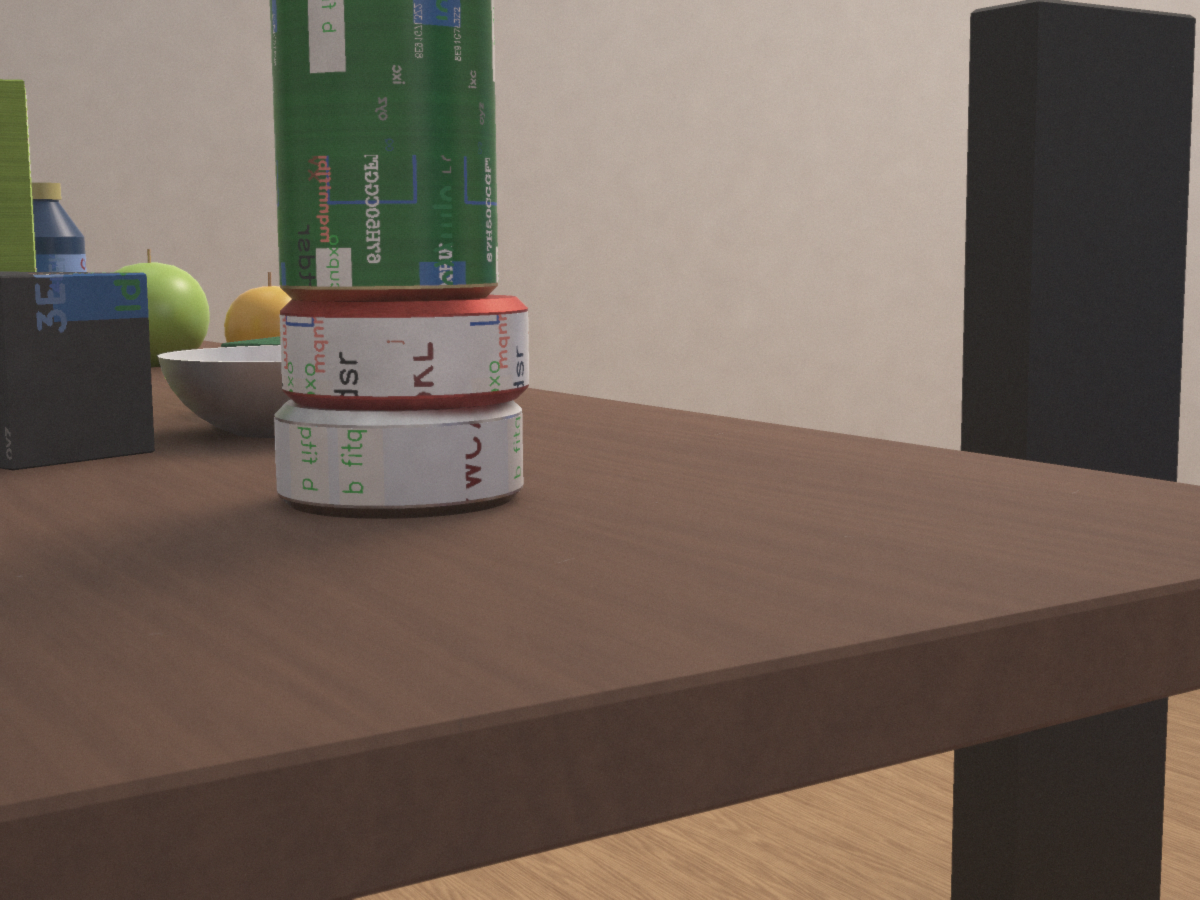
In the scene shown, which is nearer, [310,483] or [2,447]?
[310,483]

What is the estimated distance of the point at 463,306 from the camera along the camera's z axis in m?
0.50

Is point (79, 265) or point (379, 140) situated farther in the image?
point (79, 265)

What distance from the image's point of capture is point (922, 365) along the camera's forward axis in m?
4.06

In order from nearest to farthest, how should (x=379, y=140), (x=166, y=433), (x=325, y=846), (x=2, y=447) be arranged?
(x=325, y=846)
(x=379, y=140)
(x=2, y=447)
(x=166, y=433)

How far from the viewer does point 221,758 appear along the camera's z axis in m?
0.27

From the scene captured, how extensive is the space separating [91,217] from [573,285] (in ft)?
5.21

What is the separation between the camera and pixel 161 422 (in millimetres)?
789

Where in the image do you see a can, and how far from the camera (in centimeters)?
(398,460), 49.8 centimeters

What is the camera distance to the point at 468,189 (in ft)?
1.66

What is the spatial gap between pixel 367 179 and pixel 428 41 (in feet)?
0.16

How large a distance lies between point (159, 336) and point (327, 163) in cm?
67.2

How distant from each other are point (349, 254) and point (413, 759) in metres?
0.25

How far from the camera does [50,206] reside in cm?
123.9

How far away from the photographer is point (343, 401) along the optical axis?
502 millimetres

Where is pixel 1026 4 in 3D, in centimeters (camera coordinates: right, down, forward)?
(41.6, -43.5, 151.5)

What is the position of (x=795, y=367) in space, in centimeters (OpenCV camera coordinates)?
(52.4, -22.1, 416.6)

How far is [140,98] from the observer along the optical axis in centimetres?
468.7
